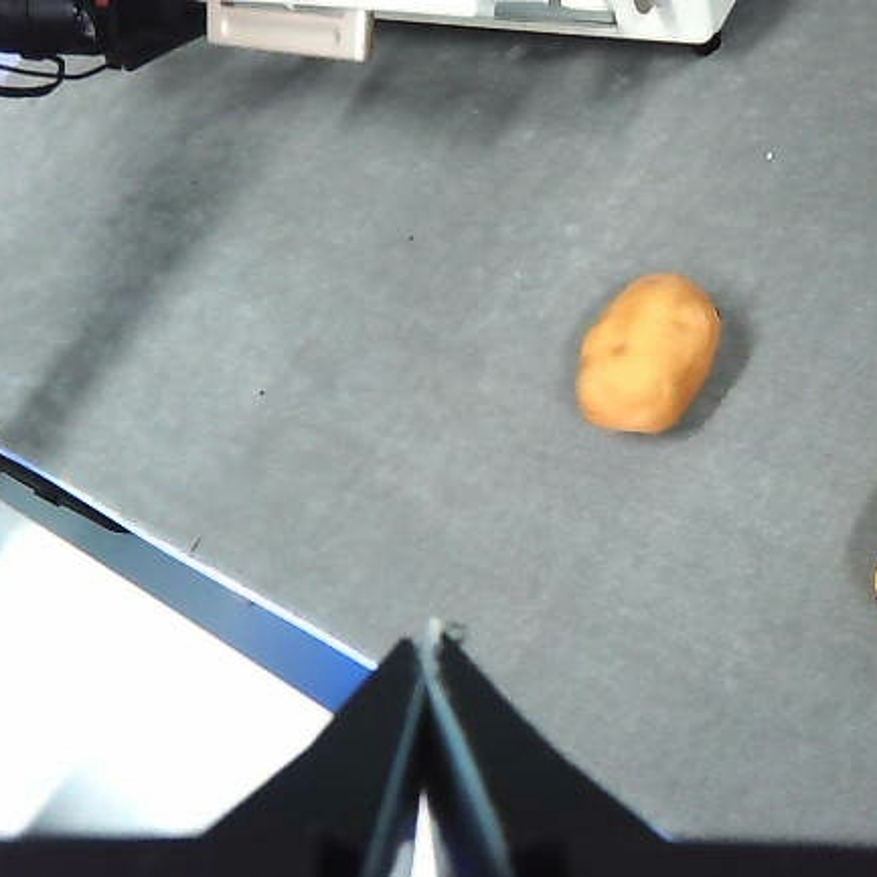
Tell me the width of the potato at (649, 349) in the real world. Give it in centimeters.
Something like 6.0 centimeters.

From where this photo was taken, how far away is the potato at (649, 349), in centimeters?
The potato at (649, 349) sits about 44.0 centimeters away.

